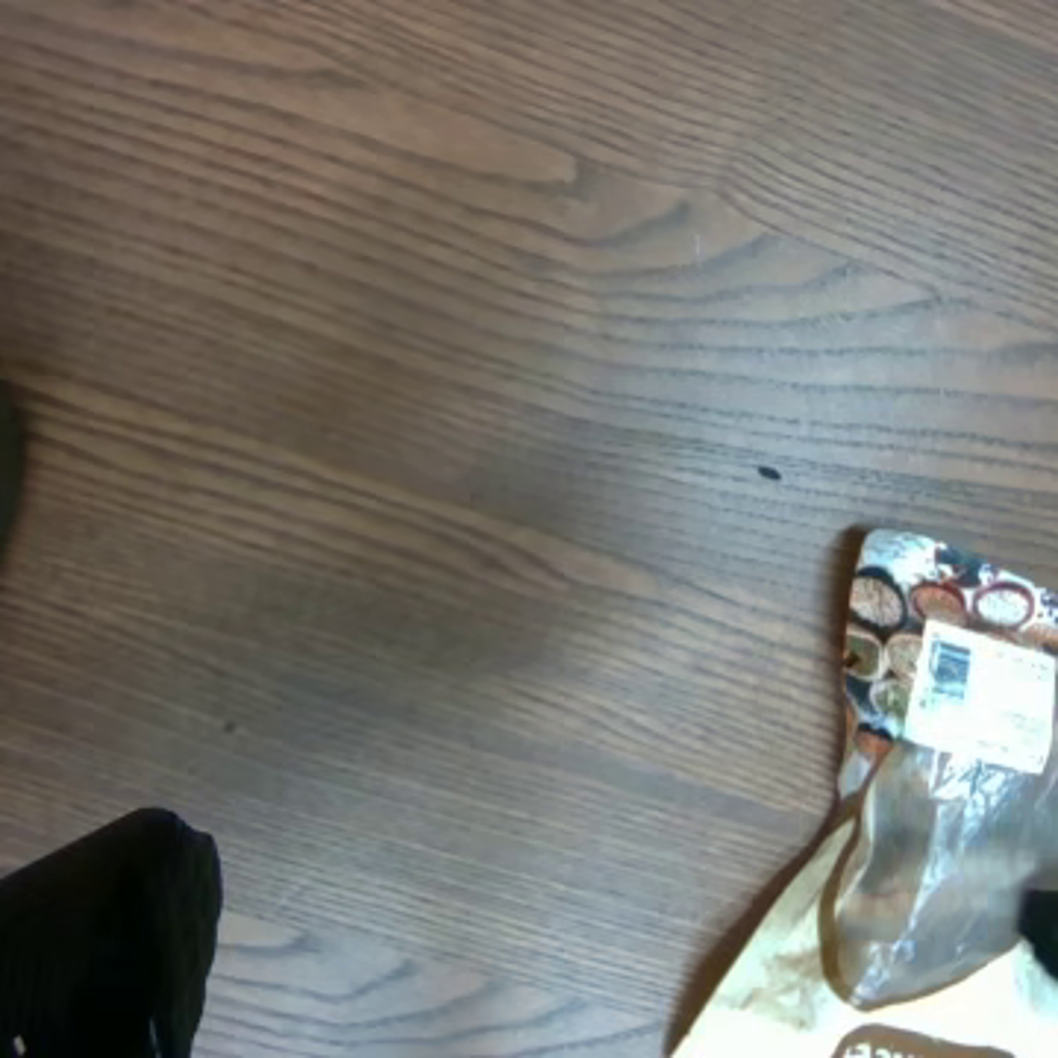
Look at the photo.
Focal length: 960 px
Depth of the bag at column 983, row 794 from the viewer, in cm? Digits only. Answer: 34.7
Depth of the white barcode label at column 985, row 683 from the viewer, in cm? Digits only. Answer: 34.6
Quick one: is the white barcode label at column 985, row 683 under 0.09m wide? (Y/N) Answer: Y.
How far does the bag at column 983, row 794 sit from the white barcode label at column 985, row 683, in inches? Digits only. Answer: 1.6
